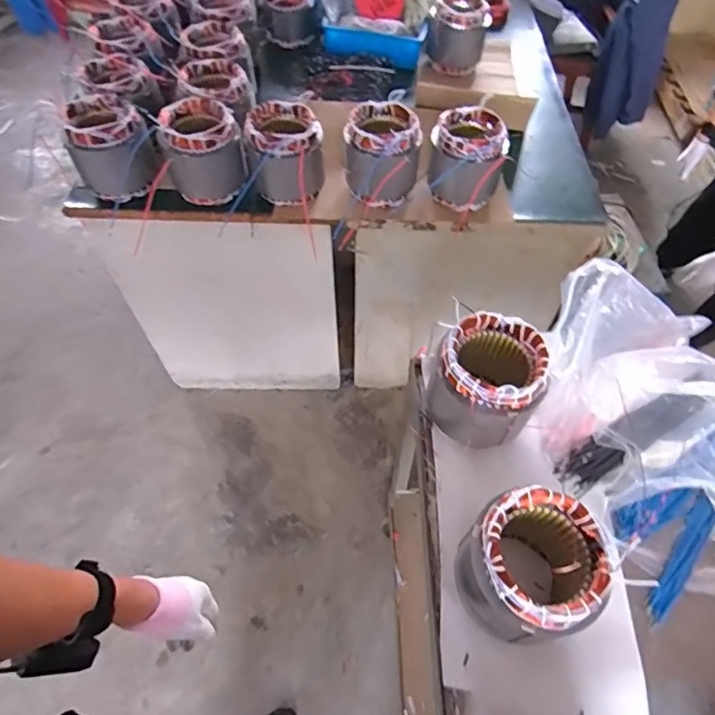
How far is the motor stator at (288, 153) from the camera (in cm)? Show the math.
Opposite edges: (283, 100), (283, 206)
Actual size ≈ 22.1 cm
Apparent size = 206 - 100 = 106 px
Focal length ≈ 520 px
Distance from the camera = focal length × actual size / apparent size = 520 × 22.1 / 106 = 108.4 cm
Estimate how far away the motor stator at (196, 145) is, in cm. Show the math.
Opposite edges: (202, 96), (202, 207)
Actual size ≈ 23.2 cm
Apparent size = 207 - 96 = 111 px
Distance from the camera = focal length × actual size / apparent size = 520 × 23.2 / 111 = 108.7 cm
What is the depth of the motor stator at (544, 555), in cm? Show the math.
Opposite edges: (454, 570), (615, 570)
Actual size ≈ 18.9 cm
Apparent size = 615 - 454 = 161 px
Distance from the camera = focal length × actual size / apparent size = 520 × 18.9 / 161 = 61.0 cm
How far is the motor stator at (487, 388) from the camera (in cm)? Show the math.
Opposite edges: (487, 312), (487, 449)
Actual size ≈ 19.4 cm
Apparent size = 449 - 312 = 137 px
Distance from the camera = focal length × actual size / apparent size = 520 × 19.4 / 137 = 73.6 cm
